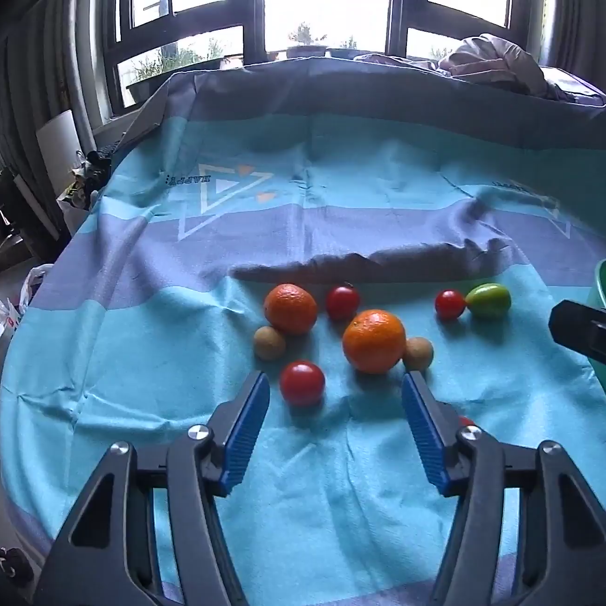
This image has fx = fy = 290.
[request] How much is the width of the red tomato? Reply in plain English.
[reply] From the image, the width of the red tomato is estimated at 1.2 inches.
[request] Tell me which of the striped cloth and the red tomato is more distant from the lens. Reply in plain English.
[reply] Checking the striped cloth against the red tomato, the farther from the camera turns out to be the red tomato.
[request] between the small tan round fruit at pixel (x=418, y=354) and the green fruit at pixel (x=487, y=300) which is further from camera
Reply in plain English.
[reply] For the small tan round fruit at pixel (x=418, y=354) versus the green fruit at pixel (x=487, y=300), the deeper object is the green fruit.
